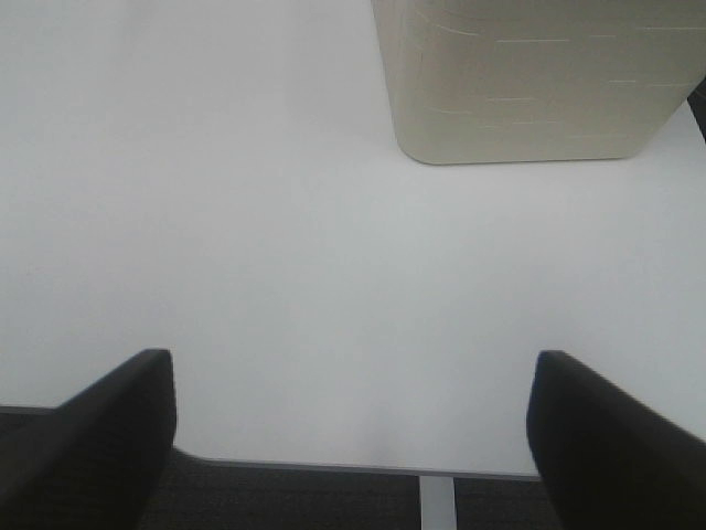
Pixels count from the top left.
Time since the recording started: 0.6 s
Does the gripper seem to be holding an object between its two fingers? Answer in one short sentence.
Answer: No, there is no object between its fingers.
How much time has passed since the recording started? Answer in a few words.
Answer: 0.6 seconds
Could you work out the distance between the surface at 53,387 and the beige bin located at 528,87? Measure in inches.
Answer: 14.3
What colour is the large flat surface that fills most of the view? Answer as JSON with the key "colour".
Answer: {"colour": "white"}
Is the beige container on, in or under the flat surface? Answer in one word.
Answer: On
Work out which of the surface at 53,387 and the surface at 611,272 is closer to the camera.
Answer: surface at 53,387
